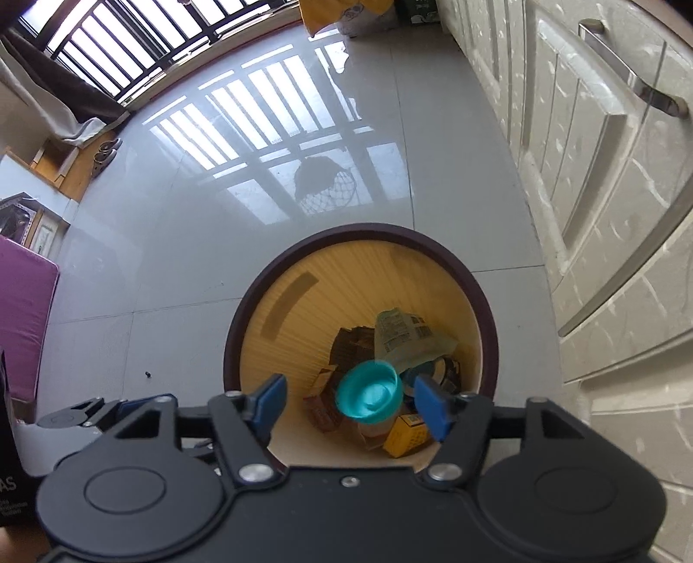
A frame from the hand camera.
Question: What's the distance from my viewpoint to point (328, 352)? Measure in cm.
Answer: 46.8 cm

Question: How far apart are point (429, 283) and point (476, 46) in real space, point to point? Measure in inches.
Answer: 22.8 in

